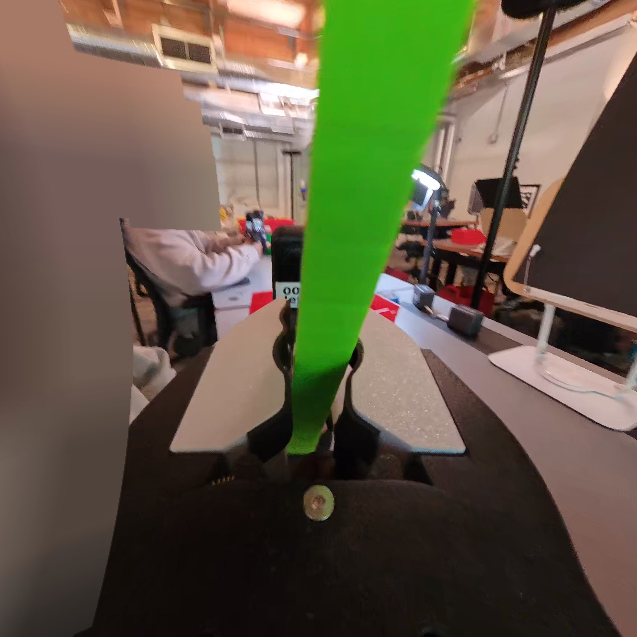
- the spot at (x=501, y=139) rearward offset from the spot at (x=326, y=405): 442 centimetres
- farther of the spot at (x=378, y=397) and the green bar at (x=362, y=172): The spot at (x=378, y=397)
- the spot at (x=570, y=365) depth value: 57 centimetres
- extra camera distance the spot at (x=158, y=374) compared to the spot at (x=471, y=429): 28 centimetres
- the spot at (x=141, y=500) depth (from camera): 5 centimetres
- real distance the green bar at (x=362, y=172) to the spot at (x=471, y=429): 7 centimetres
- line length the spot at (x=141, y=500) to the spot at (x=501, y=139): 628 centimetres
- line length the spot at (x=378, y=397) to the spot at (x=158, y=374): 36 centimetres
